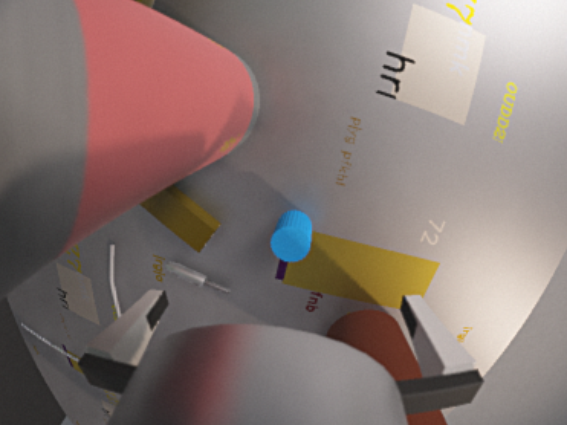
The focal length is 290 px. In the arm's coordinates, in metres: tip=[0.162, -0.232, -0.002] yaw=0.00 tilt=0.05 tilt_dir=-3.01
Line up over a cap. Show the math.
Cap: at (292, 236)
Going straight down, the gripper lands at: (291, 251)
Error right in the picture ≈ 0.000 m
Error up in the picture ≈ 0.008 m
Picture right, in the arm's axes = (cos(yaw), sin(yaw)) = (cos(0.00), sin(0.00)) = (1.000, 0.000)
Picture up, in the arm's axes = (-sin(yaw), cos(yaw)) = (0.000, 1.000)
Move = error right × picture right + error up × picture up = 0.000 × (1.000, 0.000) + 0.008 × (0.000, 1.000) = (0.000, 0.008) m
Goal = tip + move = (0.162, -0.232) + (0.000, 0.008) = (0.162, -0.224) m
Distance to move = √(0.000² + 0.008²) = 0.008 m
Already lined up (within 0.02 m)? 0.008 < 0.02, so yes
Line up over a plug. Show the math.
Plug: at (193, 277)
Going straight down, the gripper lands at: (291, 251)
Error right in the picture ≈ -0.068 m
Error up in the picture ≈ -0.031 m
Picture right, in the arm's axes = (cos(yaw), sin(yaw)) = (cos(0.00), sin(0.00)) = (1.000, 0.000)
Picture up, in the arm's axes = (-sin(yaw), cos(yaw)) = (0.000, 1.000)
Move = error right × picture right + error up × picture up = -0.068 × (1.000, 0.000) + (-0.031) × (0.000, 1.000) = (-0.068, -0.031) m
Goal = tip + move = (0.162, -0.232) + (-0.068, -0.031) = (0.094, -0.263) m
Distance to move = √((-0.068)² + (-0.031)²) = 0.075 m
Already lined up (within 0.02 m)? 0.075 ≥ 0.02, so no
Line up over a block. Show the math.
Block: at (182, 216)
Going straight down, the gripper lands at: (291, 251)
Error right in the picture ≈ -0.066 m
Error up in the picture ≈ 0.013 m
Picture right, in the arm's axes = (cos(yaw), sin(yaw)) = (cos(0.00), sin(0.00)) = (1.000, 0.000)
Picture up, in the arm's axes = (-sin(yaw), cos(yaw)) = (0.000, 1.000)
Move = error right × picture right + error up × picture up = -0.066 × (1.000, 0.000) + 0.013 × (0.000, 1.000) = (-0.066, 0.013) m
Goal = tip + move = (0.162, -0.232) + (-0.066, 0.013) = (0.096, -0.219) m
Distance to move = √((-0.066)² + 0.013²) = 0.067 m
Already lined up (within 0.02 m)? 0.067 ≥ 0.02, so no
